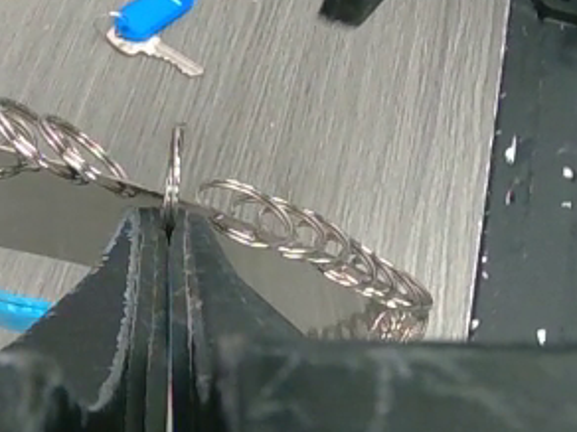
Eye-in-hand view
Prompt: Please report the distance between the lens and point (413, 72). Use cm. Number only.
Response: 40.3

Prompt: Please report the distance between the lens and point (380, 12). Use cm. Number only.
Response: 41.5

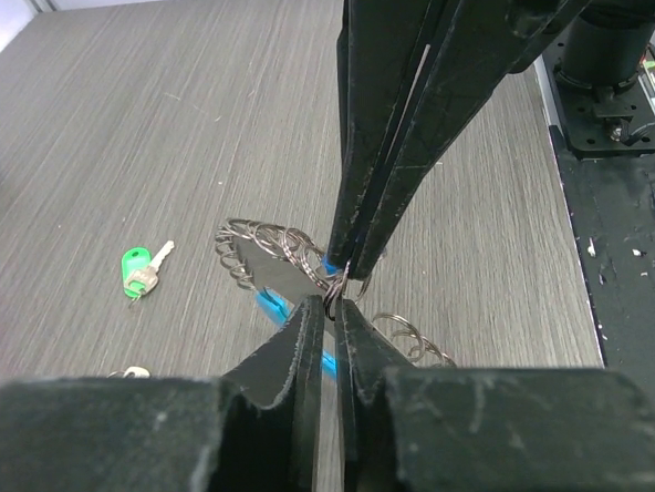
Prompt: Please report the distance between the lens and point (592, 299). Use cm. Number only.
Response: 27.9

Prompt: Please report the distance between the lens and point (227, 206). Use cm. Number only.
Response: 37.7

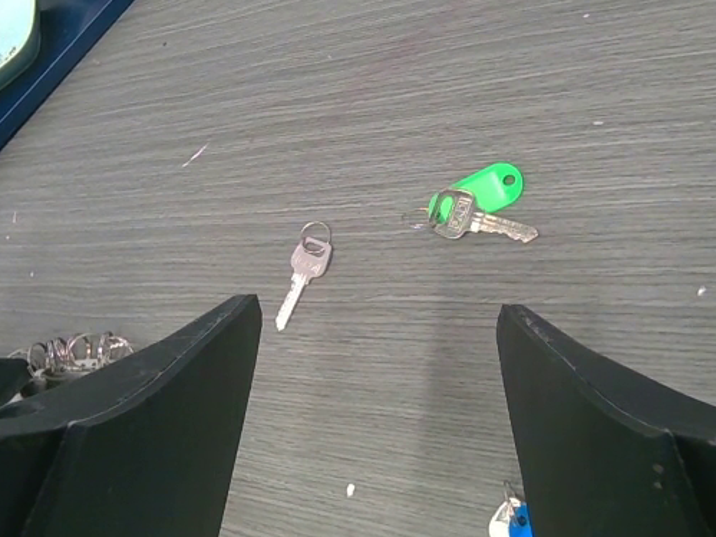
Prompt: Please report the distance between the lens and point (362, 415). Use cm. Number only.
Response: 26.5

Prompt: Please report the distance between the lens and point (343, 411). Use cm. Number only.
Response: 27.1

